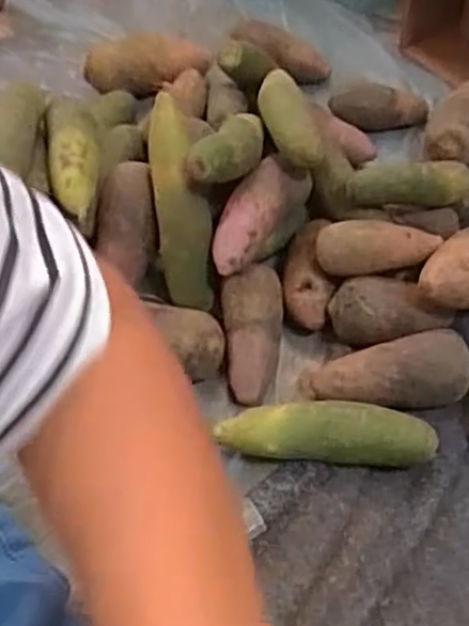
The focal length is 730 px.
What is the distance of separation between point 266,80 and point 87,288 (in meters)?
0.71

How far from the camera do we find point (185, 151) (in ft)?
2.48

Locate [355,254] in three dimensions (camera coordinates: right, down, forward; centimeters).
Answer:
(13.1, -6.2, 77.3)

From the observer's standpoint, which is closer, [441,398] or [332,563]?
[332,563]

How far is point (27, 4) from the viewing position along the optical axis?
1.25 meters

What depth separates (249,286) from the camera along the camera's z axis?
0.79 m

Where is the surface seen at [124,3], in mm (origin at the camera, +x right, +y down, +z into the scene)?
(-178, -517, 1280)

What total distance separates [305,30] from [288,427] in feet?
2.61

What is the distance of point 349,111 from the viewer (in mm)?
1002

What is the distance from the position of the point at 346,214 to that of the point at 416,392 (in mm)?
219

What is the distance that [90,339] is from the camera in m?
0.26

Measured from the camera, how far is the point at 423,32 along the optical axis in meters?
1.10

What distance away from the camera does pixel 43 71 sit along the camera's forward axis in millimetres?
1183

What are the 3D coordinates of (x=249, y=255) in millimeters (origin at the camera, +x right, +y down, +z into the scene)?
(18, -60, 784)

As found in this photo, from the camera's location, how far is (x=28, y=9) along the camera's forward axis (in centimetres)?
124.6

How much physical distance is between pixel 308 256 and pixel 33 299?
61.2 centimetres

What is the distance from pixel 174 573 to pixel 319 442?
47.7 centimetres

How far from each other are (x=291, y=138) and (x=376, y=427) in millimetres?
324

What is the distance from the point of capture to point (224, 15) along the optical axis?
1.22m
